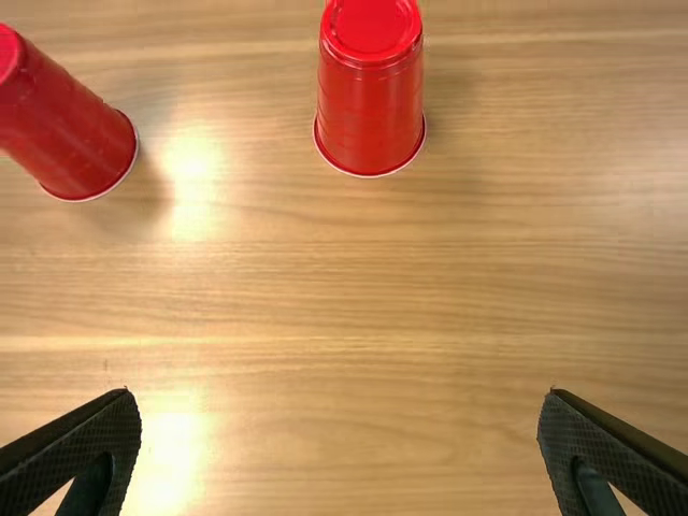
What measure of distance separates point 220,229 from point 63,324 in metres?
0.144

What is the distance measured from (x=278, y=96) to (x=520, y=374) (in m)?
0.304

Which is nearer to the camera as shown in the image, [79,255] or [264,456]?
[264,456]

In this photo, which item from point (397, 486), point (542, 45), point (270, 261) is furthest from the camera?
point (542, 45)

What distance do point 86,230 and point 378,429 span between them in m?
0.286

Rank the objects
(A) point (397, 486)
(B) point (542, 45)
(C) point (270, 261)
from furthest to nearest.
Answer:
(B) point (542, 45) → (C) point (270, 261) → (A) point (397, 486)

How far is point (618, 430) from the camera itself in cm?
7.0

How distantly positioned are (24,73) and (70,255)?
0.462 ft

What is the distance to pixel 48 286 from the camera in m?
0.338

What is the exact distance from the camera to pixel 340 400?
0.300 meters

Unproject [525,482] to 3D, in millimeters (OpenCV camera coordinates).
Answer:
(127, 150, 279)

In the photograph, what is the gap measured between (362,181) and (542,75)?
187 mm

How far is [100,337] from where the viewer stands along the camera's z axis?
1.062ft

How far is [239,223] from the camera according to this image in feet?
1.125

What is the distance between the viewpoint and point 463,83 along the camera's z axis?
1.199 feet

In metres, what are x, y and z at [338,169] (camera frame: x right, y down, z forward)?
(0.001, -0.076, 0.350)

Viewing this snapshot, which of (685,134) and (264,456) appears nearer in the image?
(264,456)

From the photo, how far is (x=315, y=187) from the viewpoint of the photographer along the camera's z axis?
34.7 cm

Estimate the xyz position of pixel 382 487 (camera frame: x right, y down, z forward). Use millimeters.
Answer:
(31, 156, 283)

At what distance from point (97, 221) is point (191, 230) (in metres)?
0.084

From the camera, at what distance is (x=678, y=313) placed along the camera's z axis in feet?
0.992

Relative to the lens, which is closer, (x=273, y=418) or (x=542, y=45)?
(x=273, y=418)

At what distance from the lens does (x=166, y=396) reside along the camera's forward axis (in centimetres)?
30.8
